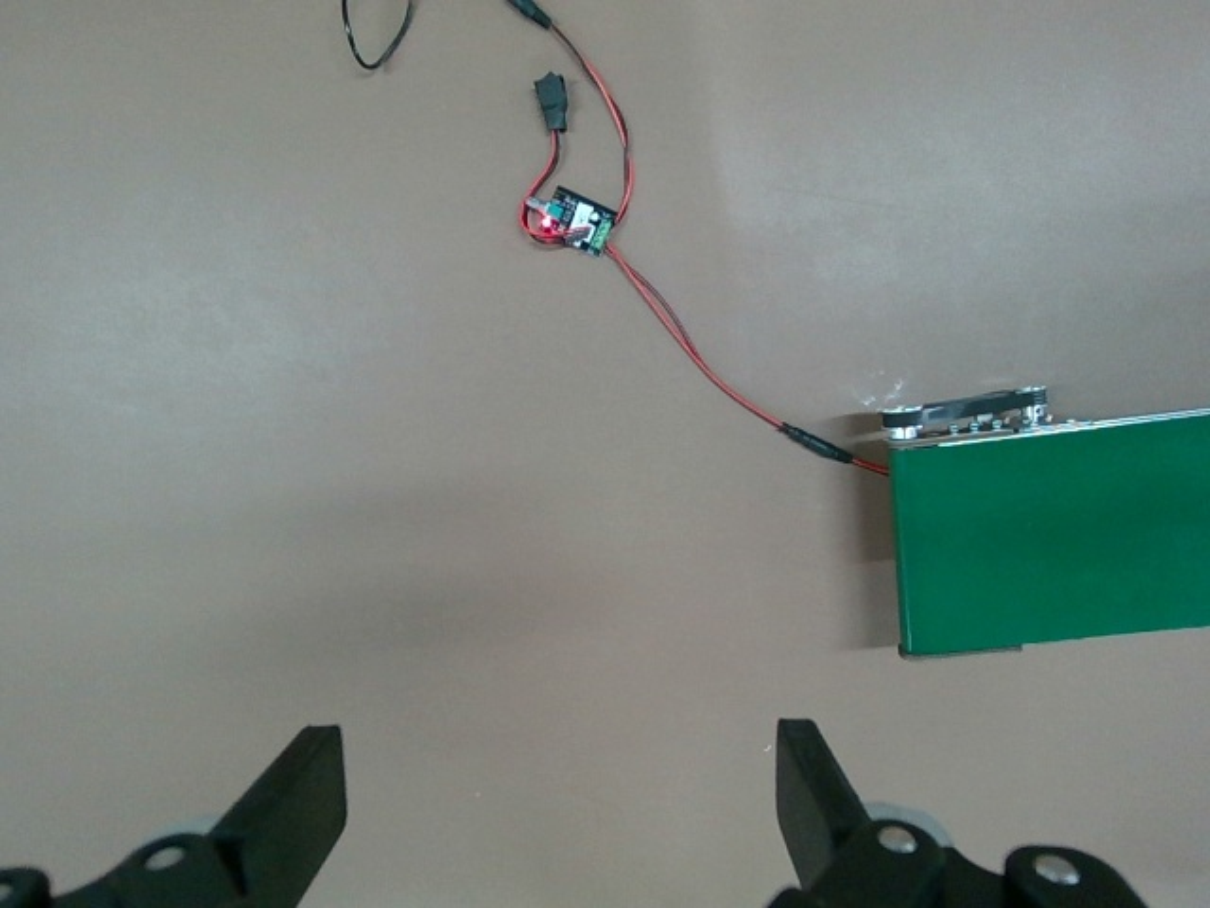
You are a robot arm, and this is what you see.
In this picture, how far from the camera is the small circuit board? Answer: 21.1in
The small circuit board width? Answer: 2.0in
